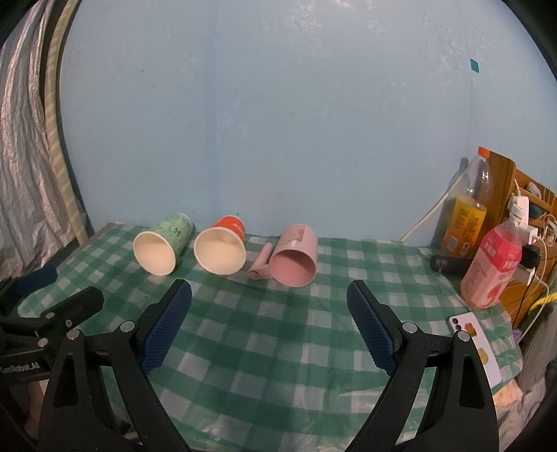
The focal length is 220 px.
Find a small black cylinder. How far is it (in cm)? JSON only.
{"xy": [449, 264], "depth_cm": 32.5}
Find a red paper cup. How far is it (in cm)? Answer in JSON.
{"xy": [223, 247], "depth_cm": 37.4}
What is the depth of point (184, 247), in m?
0.393
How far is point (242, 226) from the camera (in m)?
0.423
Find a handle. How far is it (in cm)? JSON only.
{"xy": [261, 262], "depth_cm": 36.6}
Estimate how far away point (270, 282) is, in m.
0.346
